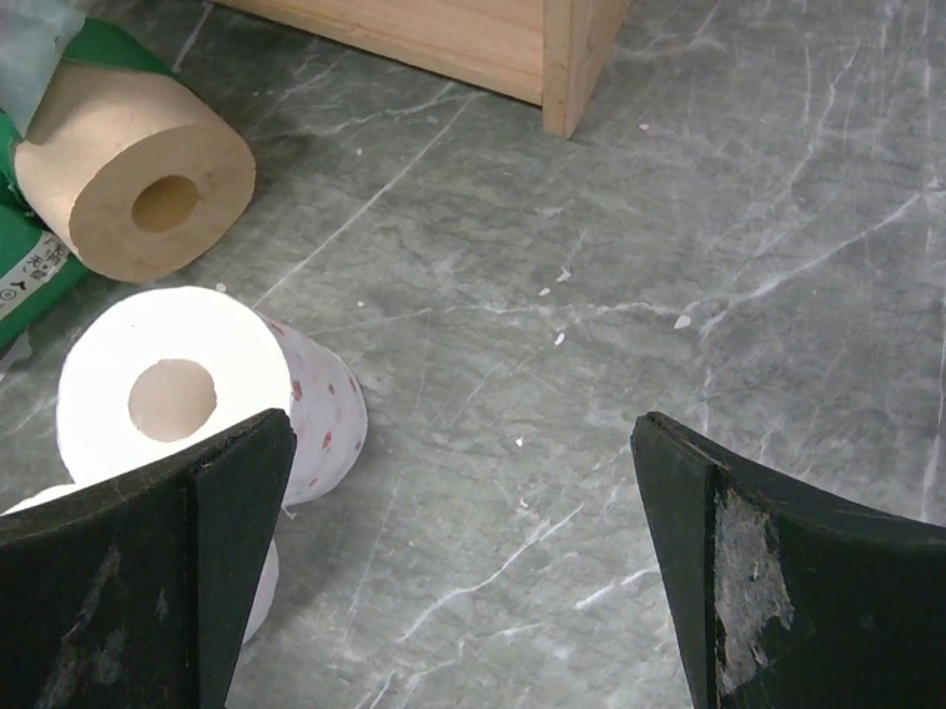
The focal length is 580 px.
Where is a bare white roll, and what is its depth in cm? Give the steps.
Location: (192, 392)
Endpoints: (61, 378), (365, 409)
Apparent size = √((365 − 61)² + (409 − 378)²) = 306 px
True size ≈ 14.9 cm
Depth = focal length × true size / apparent size = 580 × 14.9 / 306 = 28.2 cm
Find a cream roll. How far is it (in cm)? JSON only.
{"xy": [141, 185], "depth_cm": 32.0}
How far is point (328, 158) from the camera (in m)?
0.40
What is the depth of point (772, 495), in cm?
8.9
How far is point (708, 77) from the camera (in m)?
0.38
